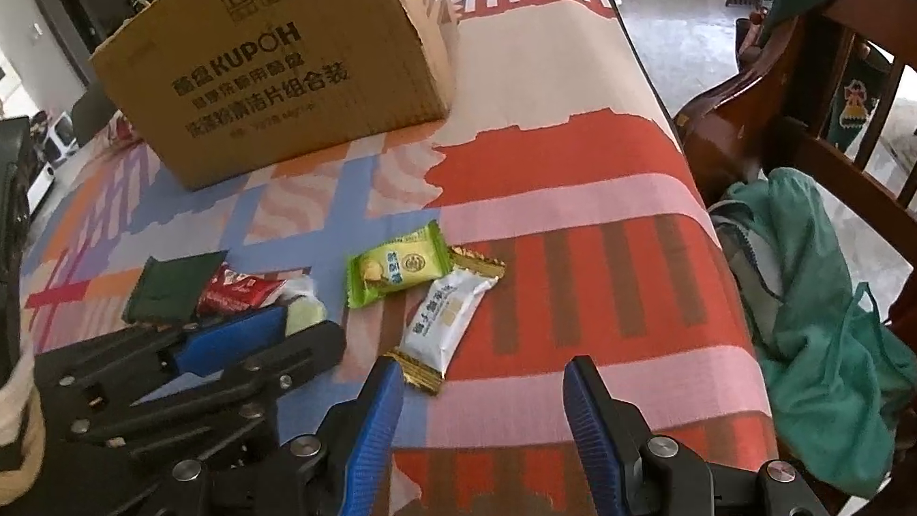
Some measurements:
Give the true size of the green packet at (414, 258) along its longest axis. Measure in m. 0.05 metres.
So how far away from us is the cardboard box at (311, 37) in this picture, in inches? 7 inches.
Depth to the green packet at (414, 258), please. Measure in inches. 7 inches.
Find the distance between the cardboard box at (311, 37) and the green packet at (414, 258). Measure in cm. 13 centimetres.
